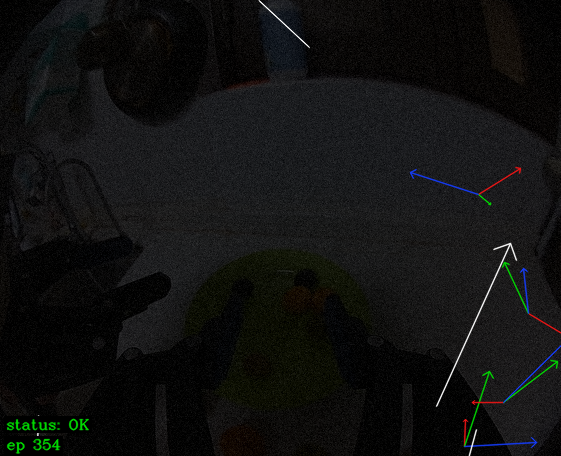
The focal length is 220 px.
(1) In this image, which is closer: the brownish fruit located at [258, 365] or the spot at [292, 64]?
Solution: brownish fruit located at [258, 365]
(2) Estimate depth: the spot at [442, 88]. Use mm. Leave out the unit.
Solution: 225
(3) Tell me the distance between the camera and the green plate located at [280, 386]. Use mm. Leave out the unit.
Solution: 170
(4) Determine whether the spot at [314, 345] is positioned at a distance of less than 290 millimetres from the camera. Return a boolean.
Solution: true
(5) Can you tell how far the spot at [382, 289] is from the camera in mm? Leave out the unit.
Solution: 263
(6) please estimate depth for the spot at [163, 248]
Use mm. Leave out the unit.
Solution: 385
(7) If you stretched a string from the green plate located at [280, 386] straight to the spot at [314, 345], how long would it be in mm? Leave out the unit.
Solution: 61
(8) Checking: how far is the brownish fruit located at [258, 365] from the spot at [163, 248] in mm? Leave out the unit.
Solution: 308
